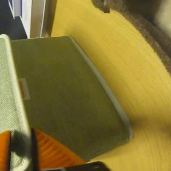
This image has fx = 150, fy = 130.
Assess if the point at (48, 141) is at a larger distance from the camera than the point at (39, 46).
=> no
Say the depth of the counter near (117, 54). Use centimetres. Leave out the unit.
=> 24
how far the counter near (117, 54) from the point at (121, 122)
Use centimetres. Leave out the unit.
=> 12
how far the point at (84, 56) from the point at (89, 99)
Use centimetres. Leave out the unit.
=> 10
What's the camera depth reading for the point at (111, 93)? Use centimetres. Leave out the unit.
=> 25
